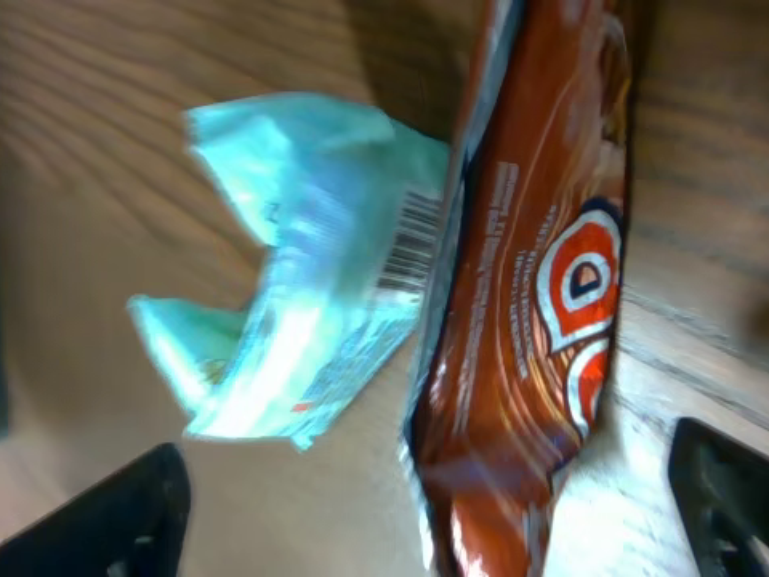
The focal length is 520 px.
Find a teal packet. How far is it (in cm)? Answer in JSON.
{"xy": [327, 175], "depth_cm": 10.9}
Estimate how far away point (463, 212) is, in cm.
8.7
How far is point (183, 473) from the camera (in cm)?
9.1
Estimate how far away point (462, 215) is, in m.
0.09
